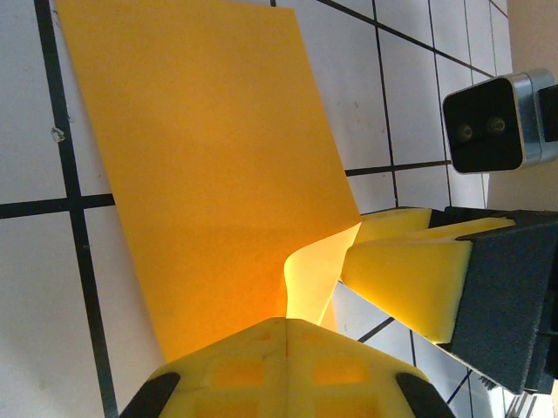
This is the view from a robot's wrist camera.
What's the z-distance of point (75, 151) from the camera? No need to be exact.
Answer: Maybe 11 cm.
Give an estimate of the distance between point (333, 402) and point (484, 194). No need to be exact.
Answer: It comes to 40 cm.
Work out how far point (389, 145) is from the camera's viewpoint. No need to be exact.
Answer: It's 24 cm away.
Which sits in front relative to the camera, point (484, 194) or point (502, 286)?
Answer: Should be point (502, 286).
